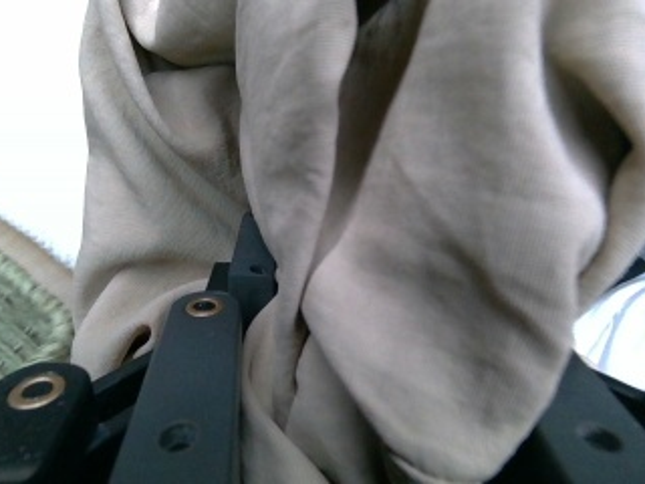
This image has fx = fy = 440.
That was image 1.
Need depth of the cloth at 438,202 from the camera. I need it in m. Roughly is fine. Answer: 0.06
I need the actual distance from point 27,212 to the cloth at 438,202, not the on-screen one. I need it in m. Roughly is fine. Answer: 0.27
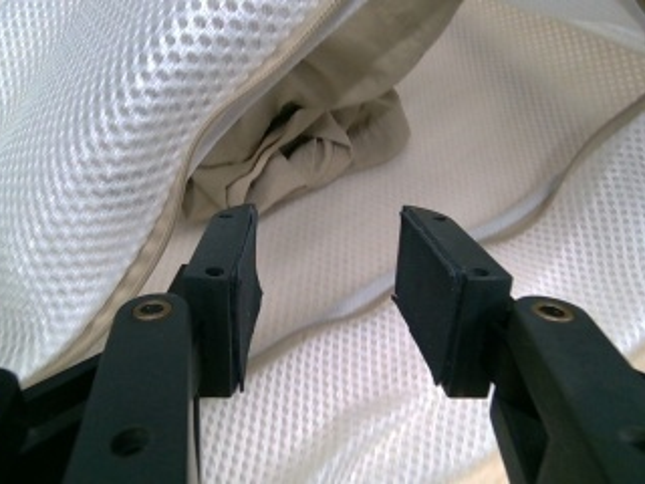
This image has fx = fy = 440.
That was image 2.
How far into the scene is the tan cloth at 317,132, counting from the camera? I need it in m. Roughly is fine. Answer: 0.21
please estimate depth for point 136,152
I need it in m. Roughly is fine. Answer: 0.12
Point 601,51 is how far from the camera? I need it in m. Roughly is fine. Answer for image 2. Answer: 0.30
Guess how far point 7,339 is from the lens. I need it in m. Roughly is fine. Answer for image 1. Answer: 0.22
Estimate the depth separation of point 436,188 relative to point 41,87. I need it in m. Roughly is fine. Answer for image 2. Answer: 0.09
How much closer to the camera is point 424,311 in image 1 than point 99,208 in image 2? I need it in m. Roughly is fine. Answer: 0.06
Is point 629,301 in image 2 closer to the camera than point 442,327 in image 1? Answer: No
